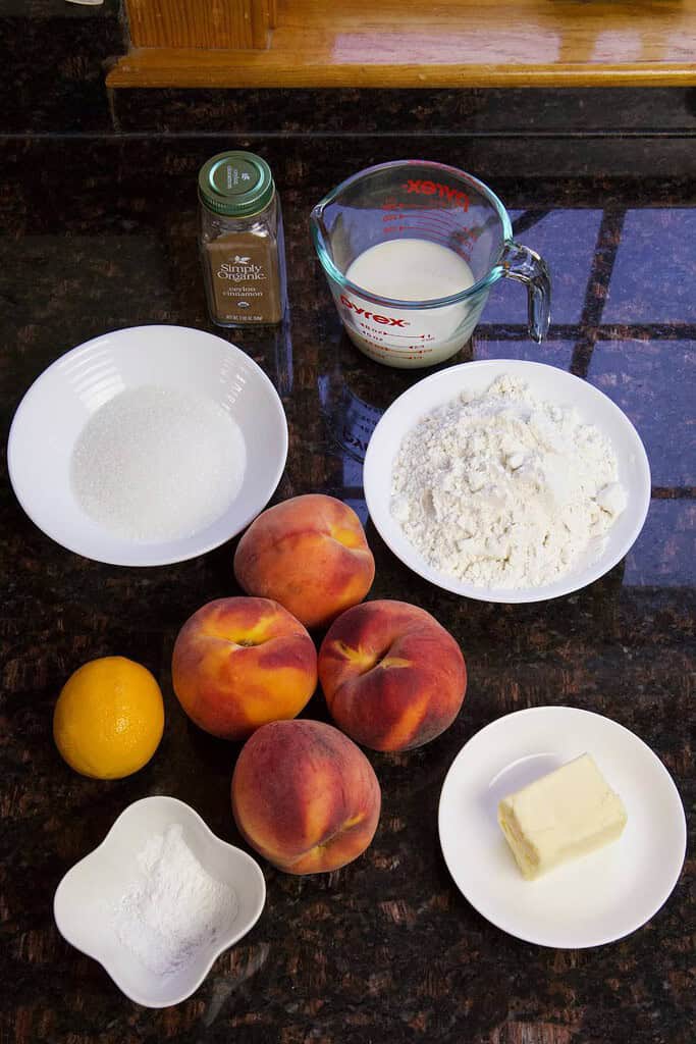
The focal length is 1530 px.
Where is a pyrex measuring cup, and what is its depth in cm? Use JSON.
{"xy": [421, 256], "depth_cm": 85.5}
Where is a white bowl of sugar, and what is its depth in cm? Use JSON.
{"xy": [147, 445], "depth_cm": 81.9}
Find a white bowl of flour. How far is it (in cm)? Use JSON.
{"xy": [507, 480], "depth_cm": 78.3}
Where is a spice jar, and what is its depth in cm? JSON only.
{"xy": [243, 242], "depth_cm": 81.6}
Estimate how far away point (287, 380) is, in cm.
86.9
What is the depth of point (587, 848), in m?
0.706
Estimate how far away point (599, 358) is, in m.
0.872
